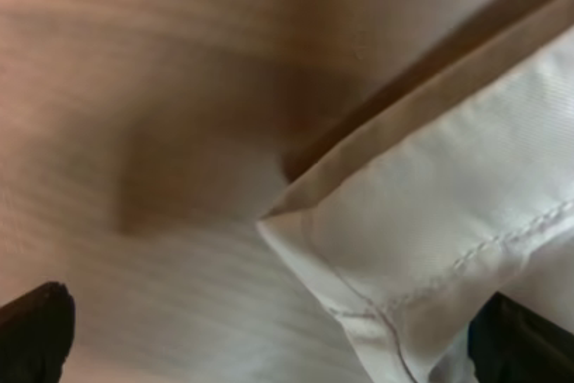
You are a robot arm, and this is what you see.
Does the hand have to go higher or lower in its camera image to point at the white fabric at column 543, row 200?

Up

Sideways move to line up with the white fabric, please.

2.0 in right

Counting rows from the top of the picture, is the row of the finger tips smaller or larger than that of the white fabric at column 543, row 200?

Larger

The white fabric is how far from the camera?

Approx. 3.4 in

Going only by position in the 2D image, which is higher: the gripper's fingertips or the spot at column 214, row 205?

The spot at column 214, row 205

